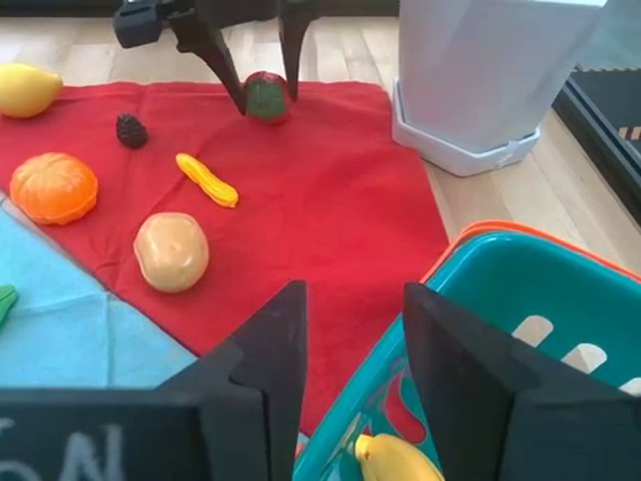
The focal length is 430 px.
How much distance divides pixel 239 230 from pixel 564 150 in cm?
29.5

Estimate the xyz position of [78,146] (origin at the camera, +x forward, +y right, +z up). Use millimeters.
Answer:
(340, -195, 76)

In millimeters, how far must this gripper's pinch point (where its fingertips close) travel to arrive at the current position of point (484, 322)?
35

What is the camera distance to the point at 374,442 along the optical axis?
0.683 feet

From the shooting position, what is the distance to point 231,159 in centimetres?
34.4

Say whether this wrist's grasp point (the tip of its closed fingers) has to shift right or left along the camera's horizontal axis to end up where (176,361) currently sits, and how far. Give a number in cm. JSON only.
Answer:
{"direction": "left", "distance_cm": 8.9}

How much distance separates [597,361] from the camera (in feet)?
0.719

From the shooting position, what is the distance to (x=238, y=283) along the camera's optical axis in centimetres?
27.6

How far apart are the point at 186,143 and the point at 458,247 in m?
0.247

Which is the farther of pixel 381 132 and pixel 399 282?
pixel 381 132

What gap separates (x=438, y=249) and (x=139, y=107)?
0.918 ft

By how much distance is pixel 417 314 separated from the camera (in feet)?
0.308

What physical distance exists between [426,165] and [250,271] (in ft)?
0.582

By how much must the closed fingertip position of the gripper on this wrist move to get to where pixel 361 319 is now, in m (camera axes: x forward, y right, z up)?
(0.158, 0.017, -0.031)

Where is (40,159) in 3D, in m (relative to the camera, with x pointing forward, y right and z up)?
(0.285, -0.189, 0.055)

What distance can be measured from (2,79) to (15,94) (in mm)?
13

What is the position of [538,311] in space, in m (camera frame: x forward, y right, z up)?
(0.223, 0.111, -0.036)

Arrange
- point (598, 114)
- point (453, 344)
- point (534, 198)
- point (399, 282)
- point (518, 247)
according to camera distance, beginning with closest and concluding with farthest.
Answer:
point (453, 344)
point (518, 247)
point (399, 282)
point (534, 198)
point (598, 114)

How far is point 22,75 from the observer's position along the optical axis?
33.7 cm

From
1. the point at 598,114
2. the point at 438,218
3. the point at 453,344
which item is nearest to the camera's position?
the point at 453,344

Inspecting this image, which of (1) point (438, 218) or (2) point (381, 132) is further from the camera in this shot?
(2) point (381, 132)

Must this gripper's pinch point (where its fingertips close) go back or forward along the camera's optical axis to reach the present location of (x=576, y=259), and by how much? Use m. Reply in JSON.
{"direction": "forward", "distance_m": 0.092}

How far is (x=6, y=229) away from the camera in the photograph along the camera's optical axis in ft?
0.944

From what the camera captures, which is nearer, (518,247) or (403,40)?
(518,247)

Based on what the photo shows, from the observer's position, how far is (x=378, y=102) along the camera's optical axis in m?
0.400

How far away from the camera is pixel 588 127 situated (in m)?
0.386

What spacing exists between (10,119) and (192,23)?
0.601 feet
